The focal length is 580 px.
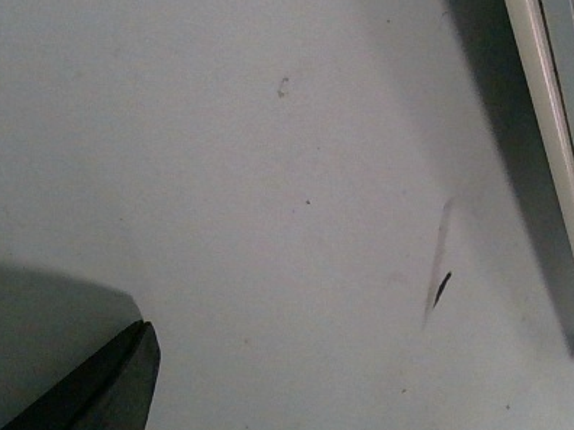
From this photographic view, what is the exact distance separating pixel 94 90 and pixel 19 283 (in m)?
0.030

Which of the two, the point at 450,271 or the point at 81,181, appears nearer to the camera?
the point at 81,181

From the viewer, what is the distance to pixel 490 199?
202 mm

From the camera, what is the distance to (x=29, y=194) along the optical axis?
0.277 feet

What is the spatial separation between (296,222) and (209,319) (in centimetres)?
2.8

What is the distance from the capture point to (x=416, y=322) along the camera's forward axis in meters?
0.174

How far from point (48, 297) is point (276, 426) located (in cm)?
6.5

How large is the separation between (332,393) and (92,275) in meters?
0.077

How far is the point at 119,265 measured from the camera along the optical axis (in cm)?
9.6

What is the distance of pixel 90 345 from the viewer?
0.312 ft

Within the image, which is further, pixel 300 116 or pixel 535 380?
pixel 535 380

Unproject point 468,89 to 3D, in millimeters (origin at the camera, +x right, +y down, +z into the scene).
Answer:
(57, -40, 177)

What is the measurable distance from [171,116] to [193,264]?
0.027 m

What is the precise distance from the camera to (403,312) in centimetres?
16.7

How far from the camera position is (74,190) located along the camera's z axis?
8.9 cm

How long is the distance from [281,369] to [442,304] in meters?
0.076

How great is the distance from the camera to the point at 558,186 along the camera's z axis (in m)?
0.171

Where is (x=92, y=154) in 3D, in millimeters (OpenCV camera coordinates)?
(-29, -9, 90)

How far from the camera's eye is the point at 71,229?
0.294ft

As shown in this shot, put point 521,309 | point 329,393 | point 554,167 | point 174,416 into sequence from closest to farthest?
1. point 174,416
2. point 329,393
3. point 554,167
4. point 521,309

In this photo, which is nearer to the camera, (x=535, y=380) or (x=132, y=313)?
(x=132, y=313)

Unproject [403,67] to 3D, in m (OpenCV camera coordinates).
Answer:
(0.030, -0.038, 0.148)

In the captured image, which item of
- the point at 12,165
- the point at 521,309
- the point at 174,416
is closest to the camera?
the point at 12,165
